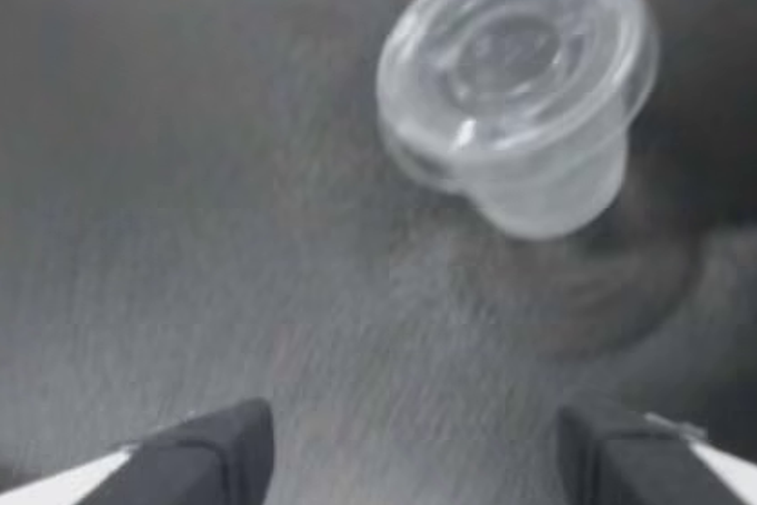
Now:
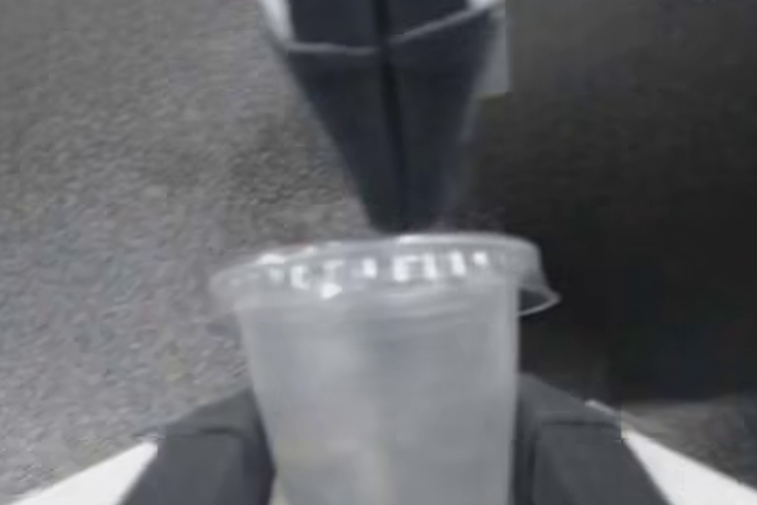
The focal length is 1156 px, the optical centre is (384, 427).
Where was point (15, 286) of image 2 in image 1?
[201, 124]
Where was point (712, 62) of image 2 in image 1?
out of view
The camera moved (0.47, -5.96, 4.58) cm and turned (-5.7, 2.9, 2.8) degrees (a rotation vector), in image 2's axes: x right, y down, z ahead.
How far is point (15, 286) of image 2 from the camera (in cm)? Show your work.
Same point in image 1: (201, 124)
Lens distortion: small
With the camera's turn undone = (201, 124) rotated by (5.7, -2.9, -2.8) degrees = (115, 5)
Disparity in y = 5 - 286 = -281 px
Pixels from centre = 5 - 427 = -422 px
Depth = (focal length × move down - pixels from centre × move ahead) / disparity = (1156 × (-5.96) - (-422) × 4.58) / (-281) = (-6889.76 - (-1932.76)) / (-281) = -4957 / (-281) = 17.6 cm
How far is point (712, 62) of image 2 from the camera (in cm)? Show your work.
Same point in image 1: out of view, so can't triangulate
Depth by eye ≈ 16.6 cm
